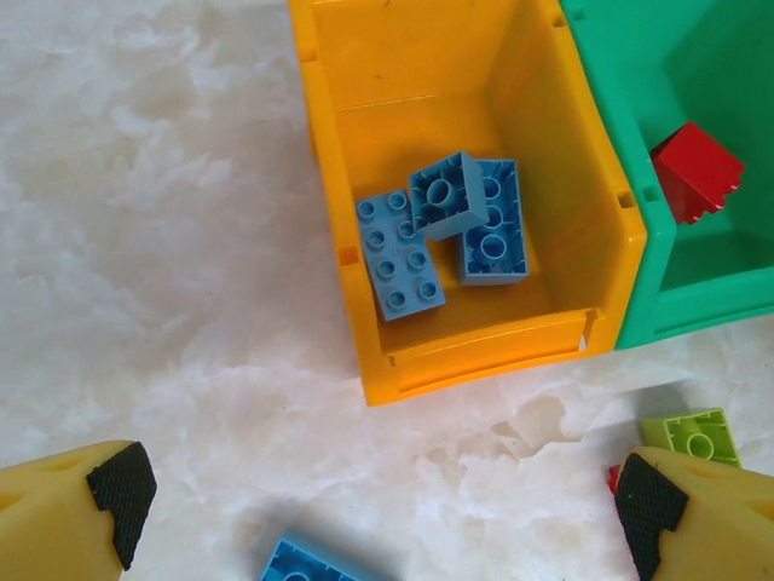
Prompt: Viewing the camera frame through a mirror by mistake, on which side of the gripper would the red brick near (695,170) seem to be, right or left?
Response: left

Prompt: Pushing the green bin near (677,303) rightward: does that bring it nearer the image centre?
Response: no

